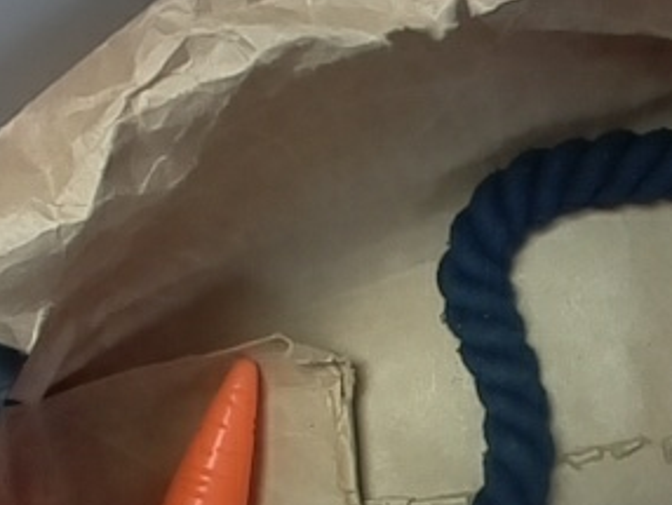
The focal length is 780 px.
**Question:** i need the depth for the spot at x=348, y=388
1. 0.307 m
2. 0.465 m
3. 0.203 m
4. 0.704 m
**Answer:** 3.

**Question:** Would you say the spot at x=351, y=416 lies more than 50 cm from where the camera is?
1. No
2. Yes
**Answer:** 1.

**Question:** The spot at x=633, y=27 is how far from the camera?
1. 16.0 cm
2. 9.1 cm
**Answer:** 1.

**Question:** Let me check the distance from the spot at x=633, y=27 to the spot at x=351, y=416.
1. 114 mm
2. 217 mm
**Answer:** 1.

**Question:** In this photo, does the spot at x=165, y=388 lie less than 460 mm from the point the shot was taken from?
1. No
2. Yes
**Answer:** 2.

